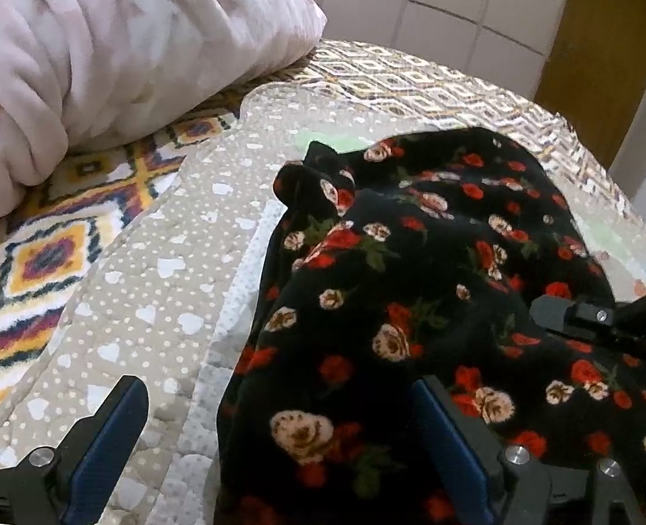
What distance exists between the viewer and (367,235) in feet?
0.494

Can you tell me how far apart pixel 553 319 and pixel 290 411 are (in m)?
0.128

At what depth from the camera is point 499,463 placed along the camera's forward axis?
0.067 meters

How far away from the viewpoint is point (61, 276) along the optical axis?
0.193m

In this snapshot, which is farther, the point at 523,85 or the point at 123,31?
the point at 523,85

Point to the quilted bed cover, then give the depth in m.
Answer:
(163,269), 0.212 m

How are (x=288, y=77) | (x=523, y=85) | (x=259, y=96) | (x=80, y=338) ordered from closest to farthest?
1. (x=80, y=338)
2. (x=259, y=96)
3. (x=288, y=77)
4. (x=523, y=85)

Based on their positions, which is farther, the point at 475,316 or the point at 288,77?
the point at 288,77

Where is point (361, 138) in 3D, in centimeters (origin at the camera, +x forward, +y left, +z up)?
(43.1, -5.0, 15.3)

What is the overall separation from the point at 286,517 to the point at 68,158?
0.371 metres

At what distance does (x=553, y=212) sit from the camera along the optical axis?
0.663ft

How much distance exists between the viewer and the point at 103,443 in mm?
71

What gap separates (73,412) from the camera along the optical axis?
0.133 m

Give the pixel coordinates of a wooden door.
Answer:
(603, 42)

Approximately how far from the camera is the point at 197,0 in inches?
10.43

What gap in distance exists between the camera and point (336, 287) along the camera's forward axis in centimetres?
13.2

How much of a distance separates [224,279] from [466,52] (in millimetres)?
2028

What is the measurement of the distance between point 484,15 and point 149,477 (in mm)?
2185

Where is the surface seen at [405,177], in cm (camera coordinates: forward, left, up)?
(22.3, -5.3, 5.4)
